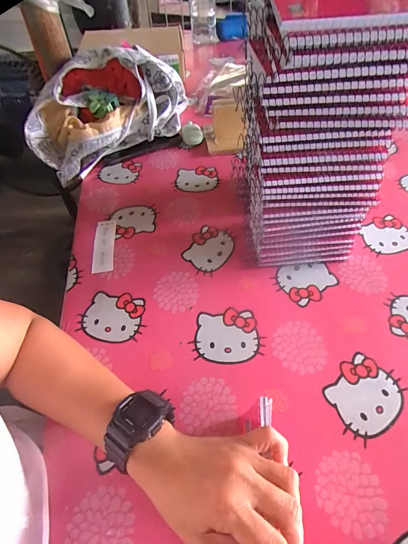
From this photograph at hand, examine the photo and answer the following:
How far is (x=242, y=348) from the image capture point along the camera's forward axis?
0.39 meters

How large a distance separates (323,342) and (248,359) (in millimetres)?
95

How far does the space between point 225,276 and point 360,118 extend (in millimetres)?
246

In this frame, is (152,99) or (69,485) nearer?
(69,485)

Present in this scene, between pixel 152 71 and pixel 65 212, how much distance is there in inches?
43.76

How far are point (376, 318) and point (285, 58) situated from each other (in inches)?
12.49

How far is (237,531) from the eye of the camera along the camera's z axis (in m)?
0.20

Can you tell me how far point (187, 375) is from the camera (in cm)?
36.6

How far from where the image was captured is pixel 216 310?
0.42 meters

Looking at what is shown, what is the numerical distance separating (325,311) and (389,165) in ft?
1.16

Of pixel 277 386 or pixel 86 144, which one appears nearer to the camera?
pixel 277 386

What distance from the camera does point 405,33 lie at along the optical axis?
0.25 meters

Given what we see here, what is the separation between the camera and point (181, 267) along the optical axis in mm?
462

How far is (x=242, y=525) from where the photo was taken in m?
0.20

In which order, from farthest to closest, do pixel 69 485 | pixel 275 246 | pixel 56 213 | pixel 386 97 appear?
pixel 56 213, pixel 275 246, pixel 69 485, pixel 386 97

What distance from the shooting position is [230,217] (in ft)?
1.72

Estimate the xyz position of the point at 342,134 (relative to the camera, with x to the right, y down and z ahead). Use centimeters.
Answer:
(13.7, -13.6, 30.9)

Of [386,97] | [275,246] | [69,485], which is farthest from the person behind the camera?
[275,246]

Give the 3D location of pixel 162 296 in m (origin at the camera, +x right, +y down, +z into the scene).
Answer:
(-0.057, 0.034, 0.434)

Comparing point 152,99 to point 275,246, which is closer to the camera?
point 275,246

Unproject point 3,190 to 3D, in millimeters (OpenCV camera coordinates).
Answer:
(-993, -405, 1546)

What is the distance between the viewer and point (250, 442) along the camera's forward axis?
0.811 ft

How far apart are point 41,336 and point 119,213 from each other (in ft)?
0.87
